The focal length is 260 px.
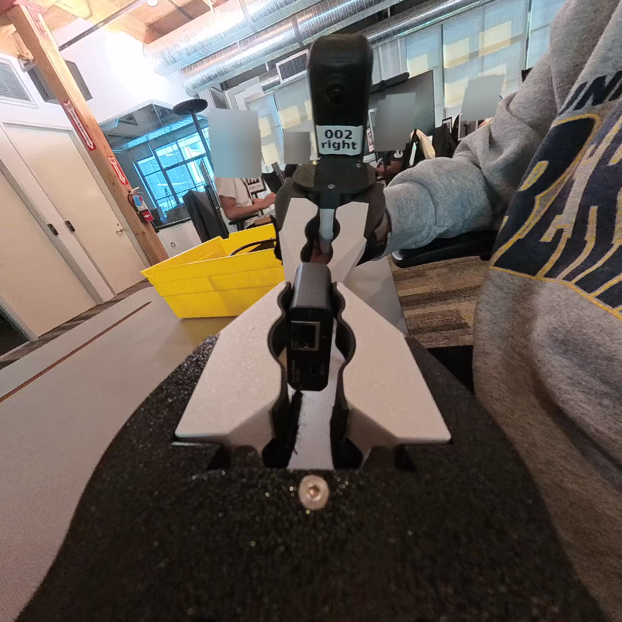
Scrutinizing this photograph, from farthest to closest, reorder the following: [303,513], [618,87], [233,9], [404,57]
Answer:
[404,57]
[233,9]
[618,87]
[303,513]

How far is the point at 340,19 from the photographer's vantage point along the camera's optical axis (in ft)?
12.72

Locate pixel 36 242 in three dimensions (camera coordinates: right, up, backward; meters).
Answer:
(-3.538, 0.884, -3.366)

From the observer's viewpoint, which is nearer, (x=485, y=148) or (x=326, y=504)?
(x=326, y=504)

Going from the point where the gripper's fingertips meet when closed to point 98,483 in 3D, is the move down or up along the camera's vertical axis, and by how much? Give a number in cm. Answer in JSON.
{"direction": "down", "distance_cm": 5.1}

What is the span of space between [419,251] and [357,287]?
0.331ft

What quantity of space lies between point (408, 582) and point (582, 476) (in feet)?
0.61

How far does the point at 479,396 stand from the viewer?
8.46 inches

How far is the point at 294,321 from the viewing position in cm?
11.4

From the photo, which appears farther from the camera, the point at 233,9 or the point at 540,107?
the point at 233,9

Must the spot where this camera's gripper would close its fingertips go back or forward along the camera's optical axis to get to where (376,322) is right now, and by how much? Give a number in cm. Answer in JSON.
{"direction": "back", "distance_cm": 5.0}

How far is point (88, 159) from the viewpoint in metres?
4.16

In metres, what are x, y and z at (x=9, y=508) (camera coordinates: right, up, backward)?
(-0.242, -0.159, -0.210)

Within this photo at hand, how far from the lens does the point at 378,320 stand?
0.10m

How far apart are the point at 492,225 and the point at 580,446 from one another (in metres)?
0.28

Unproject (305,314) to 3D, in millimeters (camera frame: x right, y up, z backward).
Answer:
(-2, -1, -112)

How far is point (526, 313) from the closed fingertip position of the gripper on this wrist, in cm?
19.8

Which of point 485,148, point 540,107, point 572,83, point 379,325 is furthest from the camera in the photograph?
point 485,148

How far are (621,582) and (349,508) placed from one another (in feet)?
0.58

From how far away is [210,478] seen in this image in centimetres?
5.1

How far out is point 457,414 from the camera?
69 millimetres

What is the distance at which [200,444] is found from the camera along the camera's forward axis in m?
0.06

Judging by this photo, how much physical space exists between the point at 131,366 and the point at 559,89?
1.932 feet

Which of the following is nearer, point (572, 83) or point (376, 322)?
point (376, 322)

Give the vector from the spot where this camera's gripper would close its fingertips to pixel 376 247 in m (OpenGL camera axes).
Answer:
(0.073, 0.056, -0.140)

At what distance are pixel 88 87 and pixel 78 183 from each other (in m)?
1.39

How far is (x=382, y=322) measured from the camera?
10.2cm
